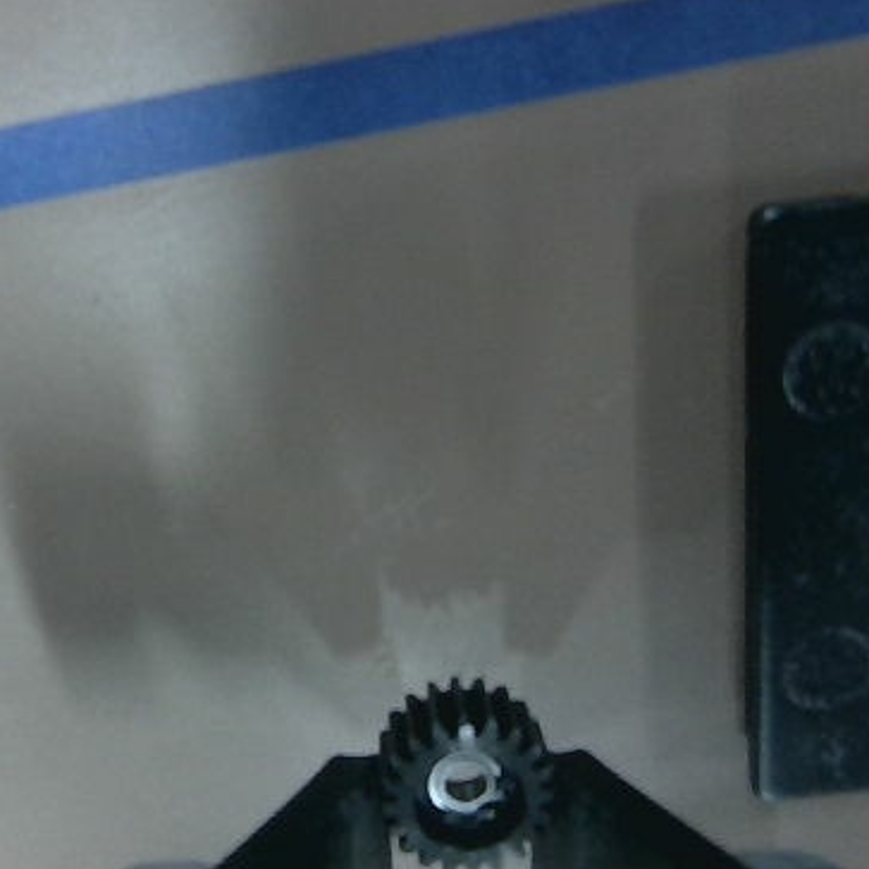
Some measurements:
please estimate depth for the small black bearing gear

13.9 centimeters.

